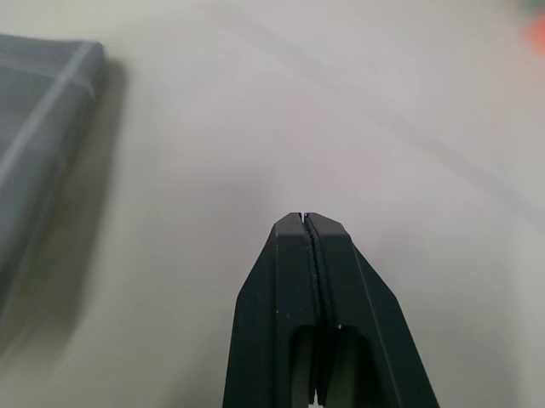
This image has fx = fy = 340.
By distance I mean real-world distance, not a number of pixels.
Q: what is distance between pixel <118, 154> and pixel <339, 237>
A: approx. 127 millimetres
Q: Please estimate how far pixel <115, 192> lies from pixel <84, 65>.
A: approx. 78 millimetres
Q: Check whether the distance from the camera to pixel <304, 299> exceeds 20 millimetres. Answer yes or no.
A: yes
